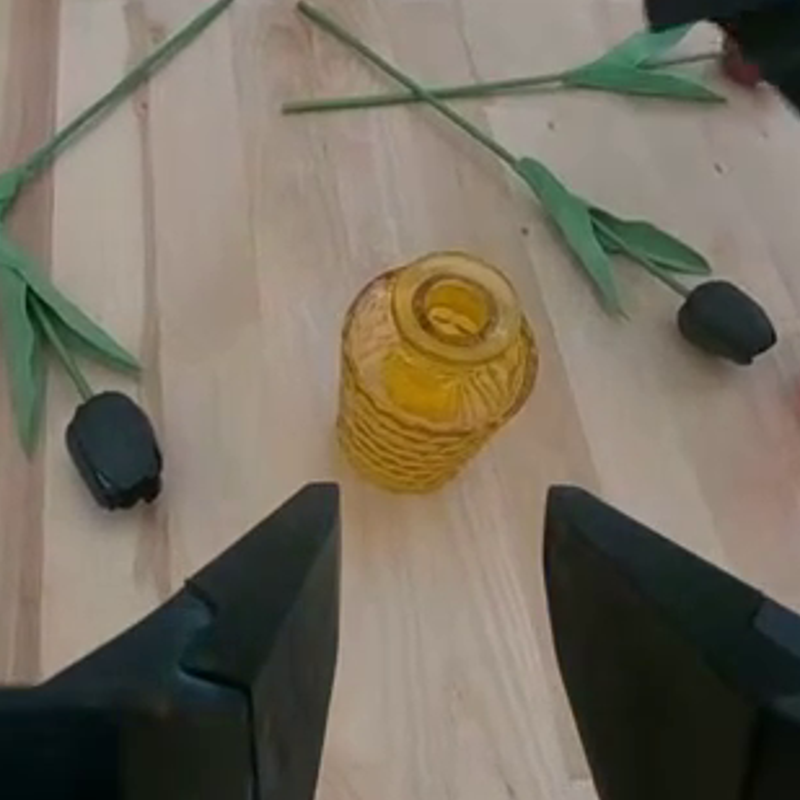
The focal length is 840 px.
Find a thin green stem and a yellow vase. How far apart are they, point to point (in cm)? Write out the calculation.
Thin green stem: at (322, 19), depth ≈ 49.5 cm
Yellow vase: at (436, 335), depth ≈ 28.3 cm
Difference in the image plane ≈ 20.2 cm
Depth difference = 49.5 - 28.3 = 21.2 cm
Distance = √(difference in the image plane² + depth difference²) = √(20.2² + 21.2²) = 29.3 cm
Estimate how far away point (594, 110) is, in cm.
49.7
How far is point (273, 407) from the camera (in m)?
0.367
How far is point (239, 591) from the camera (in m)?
0.073
